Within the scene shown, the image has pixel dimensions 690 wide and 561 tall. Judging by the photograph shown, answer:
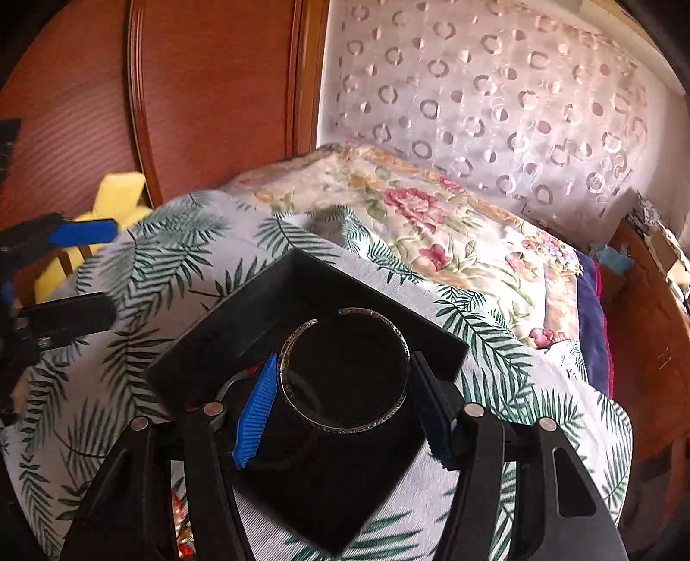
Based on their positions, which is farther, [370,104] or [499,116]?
[370,104]

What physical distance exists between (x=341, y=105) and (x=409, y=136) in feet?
1.958

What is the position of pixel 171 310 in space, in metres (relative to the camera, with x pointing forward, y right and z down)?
(0.199, -0.153, 0.017)

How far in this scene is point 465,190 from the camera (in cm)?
106.0

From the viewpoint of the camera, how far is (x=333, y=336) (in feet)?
0.416

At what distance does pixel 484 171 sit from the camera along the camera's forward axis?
4.955ft

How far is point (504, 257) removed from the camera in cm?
77.7

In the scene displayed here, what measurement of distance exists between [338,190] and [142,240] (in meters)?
0.750

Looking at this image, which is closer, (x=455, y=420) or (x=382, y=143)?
(x=455, y=420)

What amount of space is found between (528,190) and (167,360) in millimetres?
1992

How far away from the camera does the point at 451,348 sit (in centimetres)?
13.8

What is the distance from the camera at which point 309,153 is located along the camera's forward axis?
111.8cm

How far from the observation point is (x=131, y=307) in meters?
0.194

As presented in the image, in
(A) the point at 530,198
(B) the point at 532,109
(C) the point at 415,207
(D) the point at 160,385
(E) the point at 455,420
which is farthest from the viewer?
(A) the point at 530,198

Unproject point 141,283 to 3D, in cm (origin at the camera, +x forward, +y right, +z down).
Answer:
(21.4, -20.8, -0.8)

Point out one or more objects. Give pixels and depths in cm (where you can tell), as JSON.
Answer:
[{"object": "pale green bangle", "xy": [231, 382]}, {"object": "thin metal cuff bangle", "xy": [345, 371]}, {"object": "open black box", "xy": [242, 328], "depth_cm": 15.8}]

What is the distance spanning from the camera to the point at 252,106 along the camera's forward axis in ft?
2.667

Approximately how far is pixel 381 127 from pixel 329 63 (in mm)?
706
